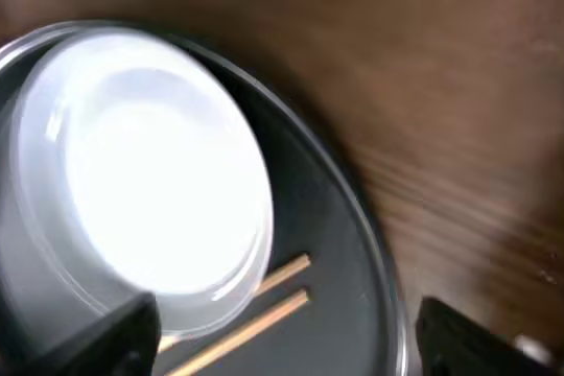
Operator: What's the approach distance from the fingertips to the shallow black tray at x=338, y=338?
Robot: Around 79 mm to go.
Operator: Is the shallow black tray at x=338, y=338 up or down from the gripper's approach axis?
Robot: It's down in the gripper's frame.
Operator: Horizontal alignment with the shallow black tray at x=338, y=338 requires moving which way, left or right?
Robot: Right, I think.
